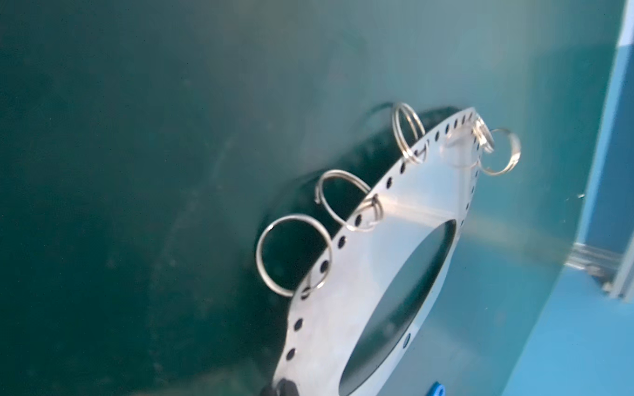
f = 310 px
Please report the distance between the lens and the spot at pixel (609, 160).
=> Approx. 497 millimeters
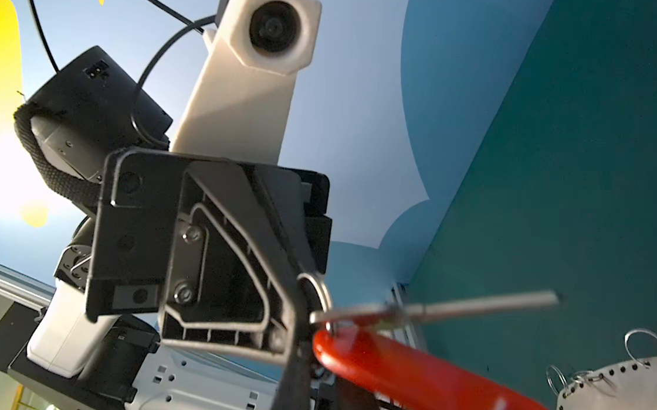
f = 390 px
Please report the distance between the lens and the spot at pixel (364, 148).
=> Approx. 694 millimeters
